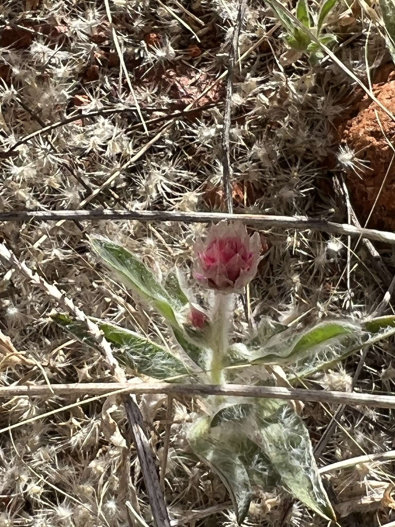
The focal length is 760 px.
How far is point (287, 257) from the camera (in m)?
0.249
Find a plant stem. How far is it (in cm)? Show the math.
Pixel: (220, 335)
Endpoints: (214, 383), (224, 293)
Size in pixels = sqrt((224 - 214)**2 + (383 - 293)**2) = 91 px
Actual size ~ 2.4 cm
Distance from the camera = focal length * actual size / size in pixels = 760 * 2.4 / 91 = 20.0 cm
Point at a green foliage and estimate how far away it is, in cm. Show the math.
Pixel: (266, 449)
Endpoints: (216, 414), (334, 512)
Size in pixels = sqrt((334 - 216)**2 + (512 - 414)**2) = 153 px
Actual size ~ 4.2 cm
Distance from the camera = focal length * actual size / size in pixels = 760 * 4.2 / 153 = 20.9 cm
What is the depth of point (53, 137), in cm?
26.0
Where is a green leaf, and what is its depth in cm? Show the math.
Pixel: (129, 349)
Endpoints: (53, 315), (187, 374)
Size in pixels = sqrt((187 - 53)**2 + (374 - 315)**2) = 146 px
Actual size ~ 4.3 cm
Distance from the camera = focal length * actual size / size in pixels = 760 * 4.3 / 146 = 22.4 cm
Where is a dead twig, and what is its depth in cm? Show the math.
Pixel: (167, 439)
Endpoints: (161, 489), (170, 395)
Size in pixels = sqrt((170 - 161)**2 + (489 - 395)**2) = 94 px
Actual size ~ 2.6 cm
Distance from the camera = focal length * actual size / size in pixels = 760 * 2.6 / 94 = 21.0 cm
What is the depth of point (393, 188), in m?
0.238
